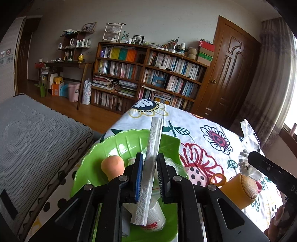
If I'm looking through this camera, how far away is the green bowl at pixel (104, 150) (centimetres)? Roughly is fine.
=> Approx. 18 cm.
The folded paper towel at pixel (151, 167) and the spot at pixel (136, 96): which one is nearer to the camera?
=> The folded paper towel at pixel (151, 167).
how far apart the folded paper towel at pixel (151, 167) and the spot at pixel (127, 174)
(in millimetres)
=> Approx. 33 mm.
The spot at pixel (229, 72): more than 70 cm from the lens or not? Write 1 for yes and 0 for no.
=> 1
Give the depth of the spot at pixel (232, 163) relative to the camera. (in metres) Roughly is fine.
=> Approx. 0.28 m.
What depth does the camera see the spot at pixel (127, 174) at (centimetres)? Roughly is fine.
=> Approx. 9 cm.
